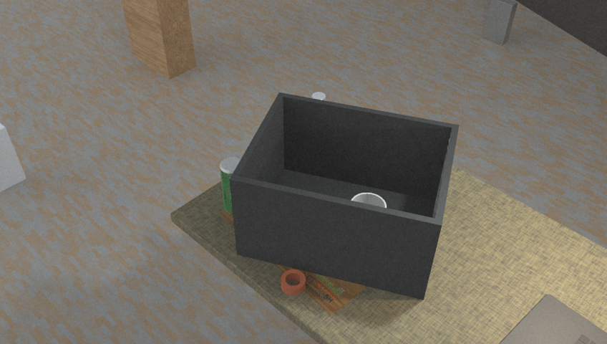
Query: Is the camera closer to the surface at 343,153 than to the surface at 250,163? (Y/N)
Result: N
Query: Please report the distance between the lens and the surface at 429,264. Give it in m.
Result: approx. 1.13 meters
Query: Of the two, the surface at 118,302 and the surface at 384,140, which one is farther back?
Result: the surface at 118,302
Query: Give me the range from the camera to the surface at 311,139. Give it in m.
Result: approx. 1.39 meters
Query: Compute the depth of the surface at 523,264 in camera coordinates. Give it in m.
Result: approx. 1.27 meters
